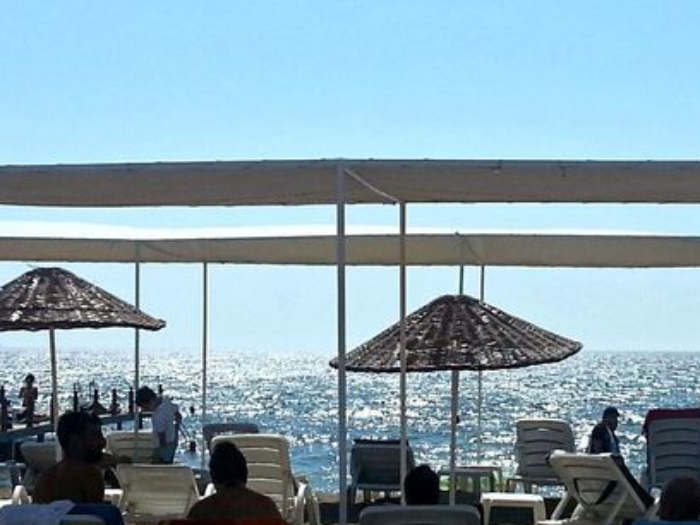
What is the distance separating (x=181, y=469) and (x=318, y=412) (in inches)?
2110

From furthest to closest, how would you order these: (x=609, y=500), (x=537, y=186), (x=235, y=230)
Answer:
(x=235, y=230)
(x=609, y=500)
(x=537, y=186)

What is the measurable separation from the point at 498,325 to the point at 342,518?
3.90 m

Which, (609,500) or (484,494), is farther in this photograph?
(484,494)

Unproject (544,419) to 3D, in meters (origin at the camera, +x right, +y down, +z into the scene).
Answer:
(1.31, 1.05, 12.19)

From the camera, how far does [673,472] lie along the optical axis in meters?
11.7

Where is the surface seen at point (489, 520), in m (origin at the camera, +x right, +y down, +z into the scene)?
(0.91, 1.67, 11.86)

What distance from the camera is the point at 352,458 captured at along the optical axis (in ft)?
39.8

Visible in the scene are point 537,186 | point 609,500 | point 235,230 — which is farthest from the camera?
point 235,230

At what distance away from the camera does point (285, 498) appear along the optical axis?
11.0m

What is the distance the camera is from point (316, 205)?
845cm

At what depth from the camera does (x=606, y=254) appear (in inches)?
461

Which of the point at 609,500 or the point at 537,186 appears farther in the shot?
the point at 609,500

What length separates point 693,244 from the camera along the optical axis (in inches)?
443

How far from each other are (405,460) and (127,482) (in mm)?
1828

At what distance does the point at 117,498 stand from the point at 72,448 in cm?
268

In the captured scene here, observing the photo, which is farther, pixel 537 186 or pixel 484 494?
pixel 484 494

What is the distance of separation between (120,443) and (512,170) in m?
5.77

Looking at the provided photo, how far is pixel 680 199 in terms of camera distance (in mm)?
7975

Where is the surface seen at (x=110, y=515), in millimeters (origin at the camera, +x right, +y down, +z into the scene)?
(-832, 882, 6469)

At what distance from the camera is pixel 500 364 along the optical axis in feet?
33.8

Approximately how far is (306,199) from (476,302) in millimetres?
2962

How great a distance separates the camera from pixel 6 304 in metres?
13.0
